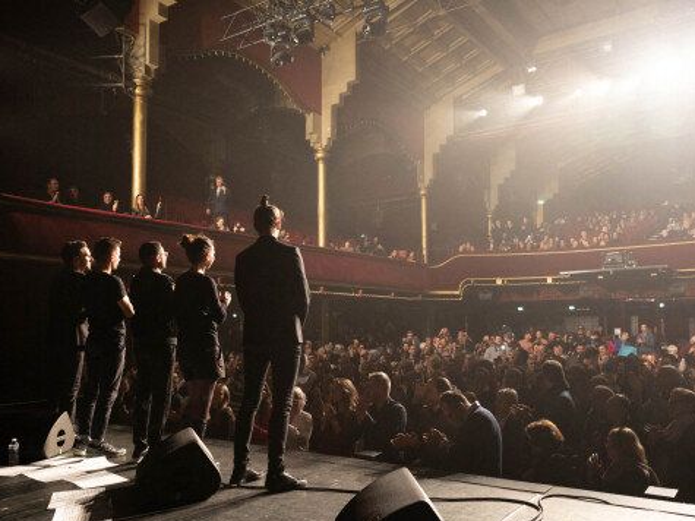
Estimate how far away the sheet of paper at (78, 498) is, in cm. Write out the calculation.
Endpoints: (47, 504), (103, 488)
Physical span ≈ 30.4 cm
Apparent span = √((103 - 47)² + (504 - 488)²) = 58 px
Focal length ≈ 520 px
Depth = focal length · physical span / apparent span = 520 · 30.4 / 58 = 272.6 cm
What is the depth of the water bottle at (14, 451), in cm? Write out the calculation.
Endpoints: (14, 438), (14, 465)
Physical span ≈ 18.0 cm
Apparent span = 465 - 438 = 27 px
Depth = focal length · physical span / apparent span = 520 · 18.0 / 27 = 346.7 cm
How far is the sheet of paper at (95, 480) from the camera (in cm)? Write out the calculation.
Endpoints: (69, 481), (128, 478)
Physical span ≈ 34.5 cm
Apparent span = √((128 - 69)² + (481 - 478)²) = 59 px
Depth = focal length · physical span / apparent span = 520 · 34.5 / 59 = 304.1 cm
